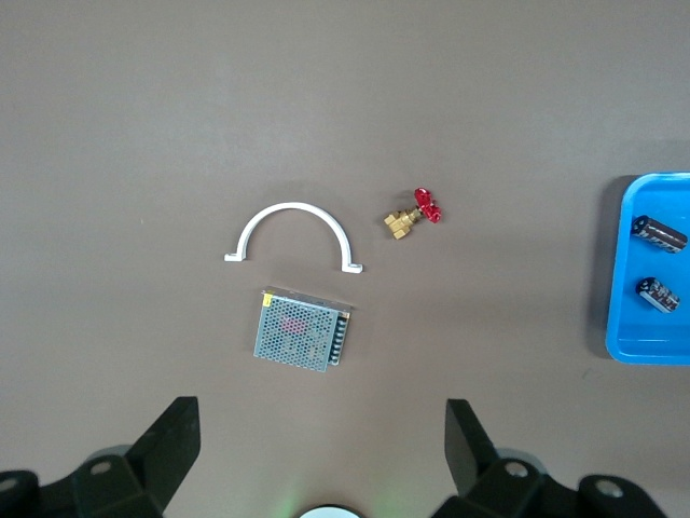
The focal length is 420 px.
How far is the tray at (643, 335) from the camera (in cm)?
57.8
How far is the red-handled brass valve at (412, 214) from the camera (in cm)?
56.3
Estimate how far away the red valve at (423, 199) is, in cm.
54.6
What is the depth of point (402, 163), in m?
0.58
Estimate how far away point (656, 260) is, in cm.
57.8
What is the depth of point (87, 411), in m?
0.70
